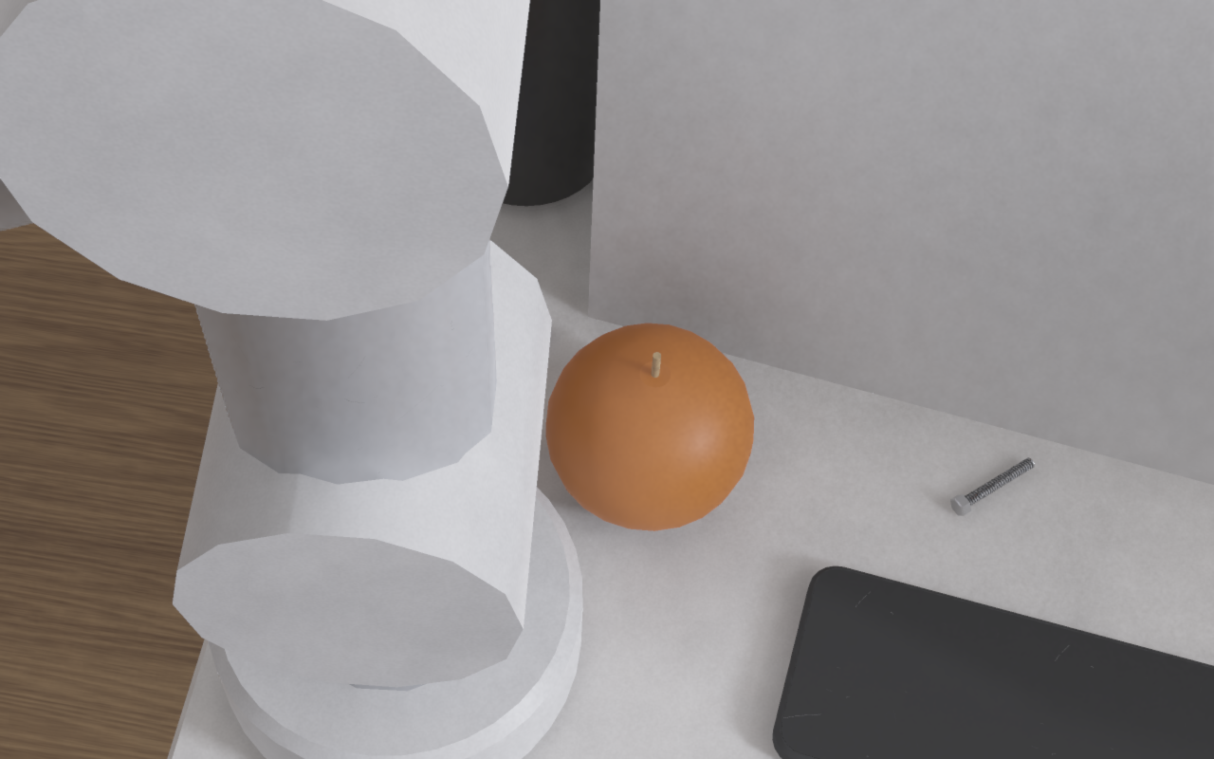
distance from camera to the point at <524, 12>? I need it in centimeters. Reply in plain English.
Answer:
About 29.5 cm.
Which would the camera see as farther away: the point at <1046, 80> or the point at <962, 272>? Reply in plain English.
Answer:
The point at <962, 272> is more distant.
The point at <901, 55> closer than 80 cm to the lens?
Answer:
yes
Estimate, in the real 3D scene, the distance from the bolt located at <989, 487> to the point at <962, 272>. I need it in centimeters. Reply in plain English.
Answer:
Around 8.2 cm, point to point.
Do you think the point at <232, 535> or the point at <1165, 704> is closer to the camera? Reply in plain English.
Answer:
I'd say the point at <232, 535>.
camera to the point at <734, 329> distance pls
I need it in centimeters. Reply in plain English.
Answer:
It's 58.7 cm away.
